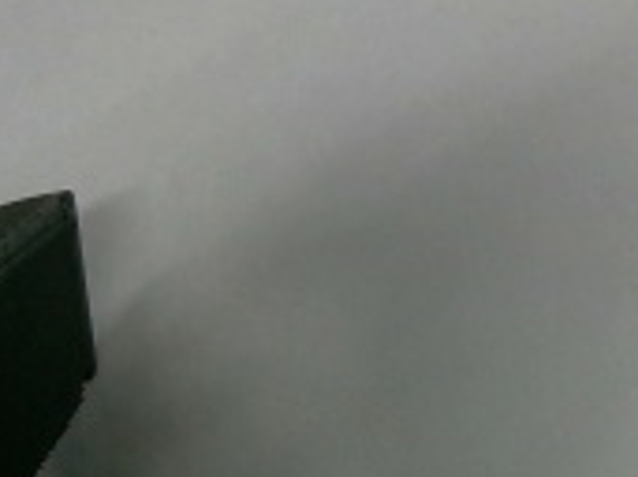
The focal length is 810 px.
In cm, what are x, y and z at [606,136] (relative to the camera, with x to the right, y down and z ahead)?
(4.3, -1.5, 11.6)

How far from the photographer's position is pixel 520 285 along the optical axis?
0.360 feet

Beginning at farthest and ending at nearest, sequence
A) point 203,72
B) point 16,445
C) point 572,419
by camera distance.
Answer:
point 203,72, point 572,419, point 16,445

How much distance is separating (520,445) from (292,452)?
0.03m

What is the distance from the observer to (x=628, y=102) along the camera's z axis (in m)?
0.12

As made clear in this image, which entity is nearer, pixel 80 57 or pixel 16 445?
pixel 16 445

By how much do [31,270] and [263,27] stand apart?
0.06m

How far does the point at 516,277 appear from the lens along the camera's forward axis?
110mm

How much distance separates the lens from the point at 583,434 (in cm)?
10.2

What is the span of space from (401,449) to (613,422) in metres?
0.03

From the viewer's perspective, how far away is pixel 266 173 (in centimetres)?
12.0

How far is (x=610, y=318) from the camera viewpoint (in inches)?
4.21

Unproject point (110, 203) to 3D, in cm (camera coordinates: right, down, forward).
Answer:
(-3.0, -0.5, 12.2)

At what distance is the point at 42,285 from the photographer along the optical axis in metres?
0.08

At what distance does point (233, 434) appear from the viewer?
0.355 ft

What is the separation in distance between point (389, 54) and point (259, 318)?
0.149 feet

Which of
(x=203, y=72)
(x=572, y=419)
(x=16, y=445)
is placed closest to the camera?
(x=16, y=445)

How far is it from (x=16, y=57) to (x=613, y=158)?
9.4cm

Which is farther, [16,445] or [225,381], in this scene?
[225,381]

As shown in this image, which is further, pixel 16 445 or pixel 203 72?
pixel 203 72

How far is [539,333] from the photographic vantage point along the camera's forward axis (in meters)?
0.11

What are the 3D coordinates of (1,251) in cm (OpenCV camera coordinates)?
(-2.9, 0.1, 7.8)

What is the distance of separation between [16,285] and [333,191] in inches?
1.99
